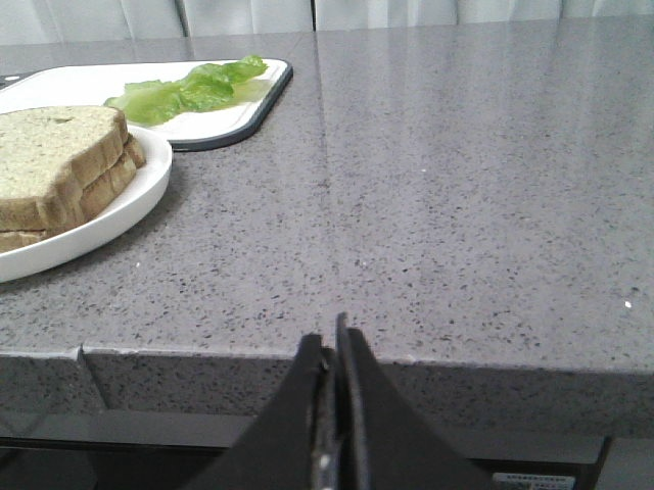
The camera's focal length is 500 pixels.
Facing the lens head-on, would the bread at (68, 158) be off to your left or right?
Right
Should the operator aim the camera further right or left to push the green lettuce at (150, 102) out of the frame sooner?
Right
